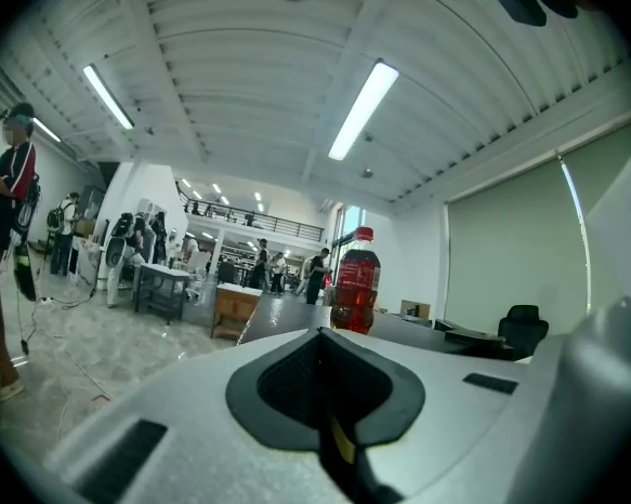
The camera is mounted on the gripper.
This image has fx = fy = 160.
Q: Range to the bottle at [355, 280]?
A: About 9 in from the camera.
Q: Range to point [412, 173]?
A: About 85 in from the camera.
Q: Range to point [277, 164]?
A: About 101 in from the camera.
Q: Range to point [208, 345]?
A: About 68 in from the camera.
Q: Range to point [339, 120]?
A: About 61 in from the camera.
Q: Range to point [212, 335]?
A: About 78 in from the camera.
